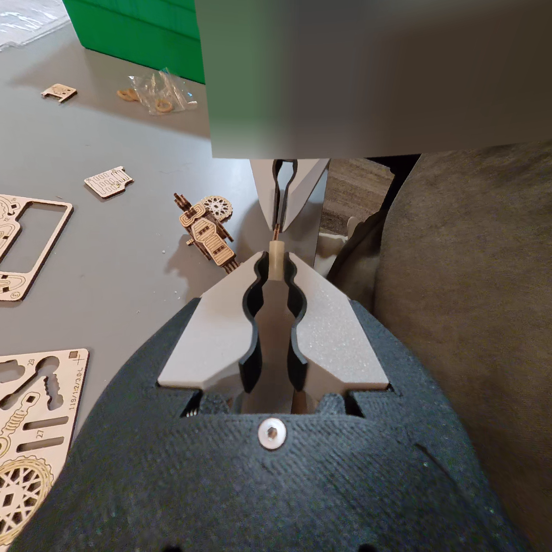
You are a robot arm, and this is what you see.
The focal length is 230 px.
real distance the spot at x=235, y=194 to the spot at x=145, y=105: 177 mm
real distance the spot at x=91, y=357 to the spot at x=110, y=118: 273 mm
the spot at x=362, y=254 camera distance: 250 mm
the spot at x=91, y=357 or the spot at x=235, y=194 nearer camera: The spot at x=91, y=357
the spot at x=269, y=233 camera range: 240 mm
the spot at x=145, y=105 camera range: 293 mm
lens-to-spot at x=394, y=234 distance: 192 mm
